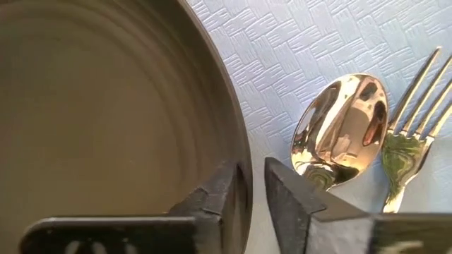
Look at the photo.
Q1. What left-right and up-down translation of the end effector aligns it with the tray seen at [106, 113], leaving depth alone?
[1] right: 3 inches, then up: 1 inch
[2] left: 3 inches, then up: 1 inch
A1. 2

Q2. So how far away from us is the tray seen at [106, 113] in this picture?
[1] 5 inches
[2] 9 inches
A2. 1

